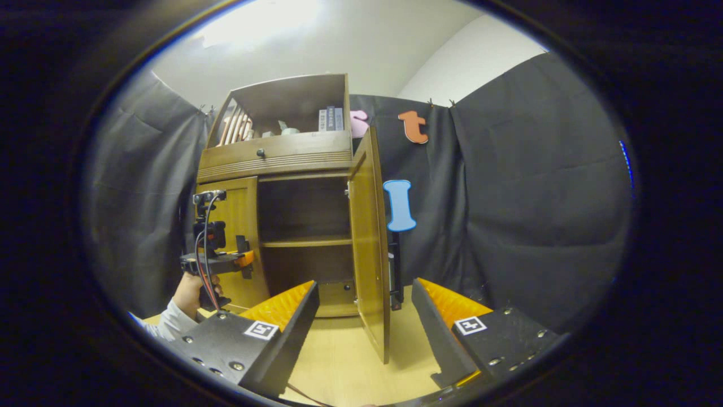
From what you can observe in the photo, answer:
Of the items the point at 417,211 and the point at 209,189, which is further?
the point at 417,211

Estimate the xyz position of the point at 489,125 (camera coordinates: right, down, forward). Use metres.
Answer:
(0.834, -0.613, 0.857)

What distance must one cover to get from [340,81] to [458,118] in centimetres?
97.2

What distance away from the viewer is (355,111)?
1056mm

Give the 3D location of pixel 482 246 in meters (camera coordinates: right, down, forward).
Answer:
(0.713, 0.259, 0.891)

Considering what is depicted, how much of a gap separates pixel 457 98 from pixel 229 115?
1768mm

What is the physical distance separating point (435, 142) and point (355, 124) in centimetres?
56.7

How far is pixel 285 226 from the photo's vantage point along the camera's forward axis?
81.8 centimetres

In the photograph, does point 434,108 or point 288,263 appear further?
point 434,108

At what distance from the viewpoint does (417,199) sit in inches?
40.39

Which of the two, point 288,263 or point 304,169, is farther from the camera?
point 288,263

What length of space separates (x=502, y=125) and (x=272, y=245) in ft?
4.487

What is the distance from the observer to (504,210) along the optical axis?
0.773 meters

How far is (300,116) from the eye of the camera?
3.096ft

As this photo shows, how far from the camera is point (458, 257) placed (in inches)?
39.59

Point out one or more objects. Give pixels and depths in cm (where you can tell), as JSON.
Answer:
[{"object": "small knob", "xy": [260, 152], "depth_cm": 47.9}, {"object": "light wooden floor", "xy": [344, 350]}]

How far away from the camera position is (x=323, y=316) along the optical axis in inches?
20.34

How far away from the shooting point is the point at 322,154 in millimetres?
526
